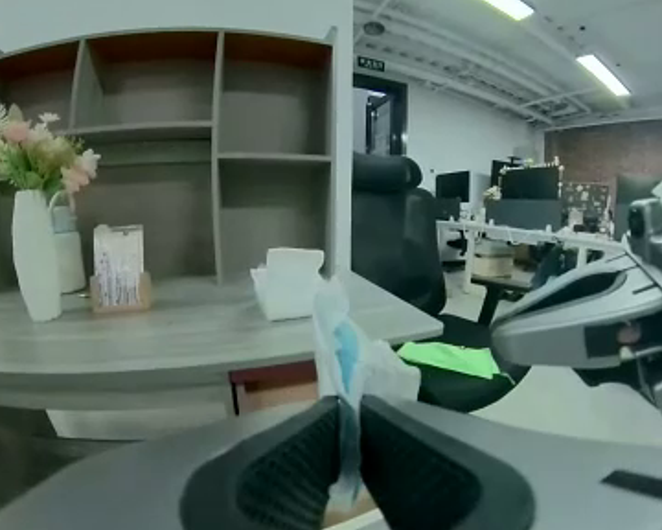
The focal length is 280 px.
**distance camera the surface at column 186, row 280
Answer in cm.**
60.2 centimeters

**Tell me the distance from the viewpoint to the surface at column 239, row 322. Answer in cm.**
38.4 centimeters

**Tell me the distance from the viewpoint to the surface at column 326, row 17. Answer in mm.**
614 millimeters

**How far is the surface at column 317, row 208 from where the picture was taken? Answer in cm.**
71.2 centimeters

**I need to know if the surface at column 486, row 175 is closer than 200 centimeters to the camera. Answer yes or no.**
no

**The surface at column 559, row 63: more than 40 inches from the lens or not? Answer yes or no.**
yes

